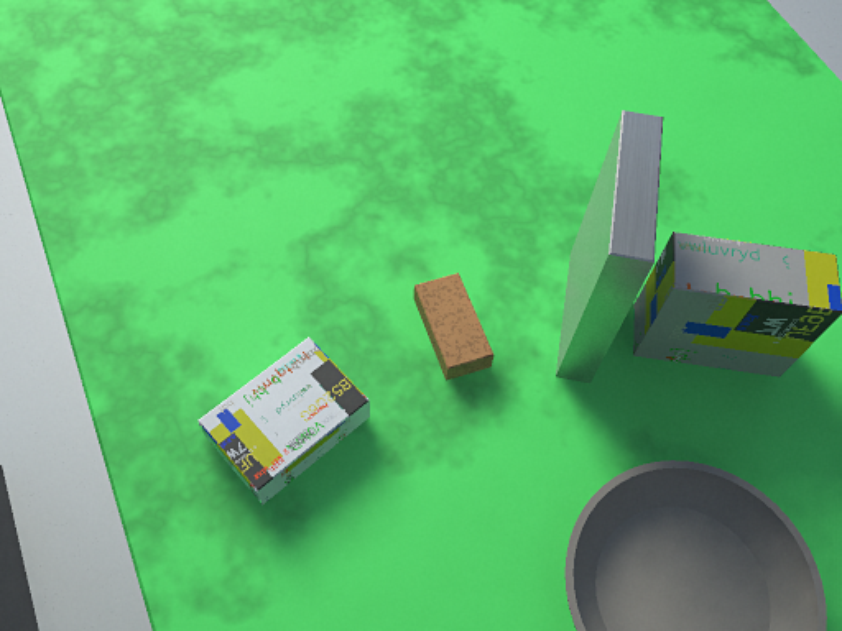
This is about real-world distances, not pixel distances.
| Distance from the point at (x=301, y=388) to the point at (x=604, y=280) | 6.8 inches |
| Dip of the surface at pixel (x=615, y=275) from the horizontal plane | 90 degrees |
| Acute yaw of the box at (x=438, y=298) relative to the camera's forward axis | 23 degrees |
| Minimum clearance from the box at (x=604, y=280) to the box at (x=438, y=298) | 1.5 inches |
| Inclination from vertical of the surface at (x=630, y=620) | 90 degrees |
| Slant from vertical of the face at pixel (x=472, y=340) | 90 degrees |
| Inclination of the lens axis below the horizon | 61 degrees |
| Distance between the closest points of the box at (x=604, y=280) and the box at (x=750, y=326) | 0.9 inches |
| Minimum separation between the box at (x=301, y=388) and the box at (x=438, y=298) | 1.9 inches |
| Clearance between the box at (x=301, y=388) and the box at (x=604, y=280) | 4.4 inches |
